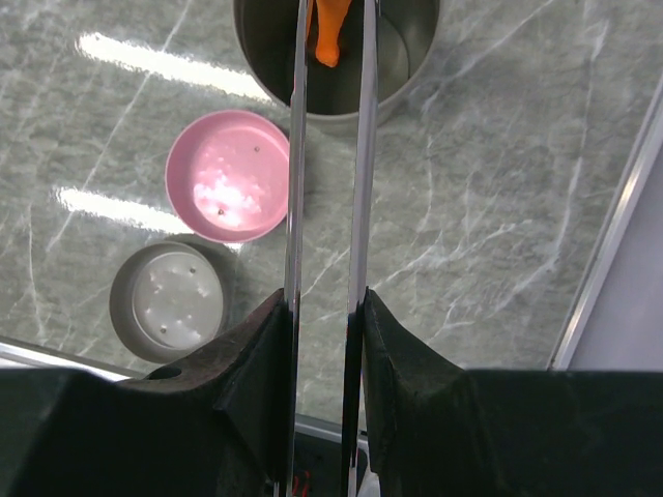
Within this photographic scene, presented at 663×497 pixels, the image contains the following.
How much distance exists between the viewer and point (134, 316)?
0.394 meters

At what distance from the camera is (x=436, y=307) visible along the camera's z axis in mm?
387

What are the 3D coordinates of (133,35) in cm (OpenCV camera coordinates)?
(-17.9, -18.3, 35.0)

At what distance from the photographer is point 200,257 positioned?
1.250 feet

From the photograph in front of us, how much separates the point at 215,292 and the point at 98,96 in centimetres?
20.6

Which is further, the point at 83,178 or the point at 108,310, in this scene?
the point at 108,310

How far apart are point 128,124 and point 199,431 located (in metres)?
0.383

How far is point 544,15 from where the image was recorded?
0.329 metres

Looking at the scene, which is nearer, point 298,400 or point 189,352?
point 189,352

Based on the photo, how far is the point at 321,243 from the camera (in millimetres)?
380

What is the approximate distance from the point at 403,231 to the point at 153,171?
236 mm

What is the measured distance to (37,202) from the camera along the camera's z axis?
387 millimetres

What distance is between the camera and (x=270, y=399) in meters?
0.097

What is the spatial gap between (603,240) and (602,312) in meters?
0.069

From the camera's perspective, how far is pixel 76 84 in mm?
362

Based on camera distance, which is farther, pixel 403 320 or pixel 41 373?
pixel 403 320

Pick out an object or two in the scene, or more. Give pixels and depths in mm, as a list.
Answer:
- grey round lunch box [406,62]: 336 mm

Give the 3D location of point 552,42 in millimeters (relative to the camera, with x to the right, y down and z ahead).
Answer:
(176, -168, 333)
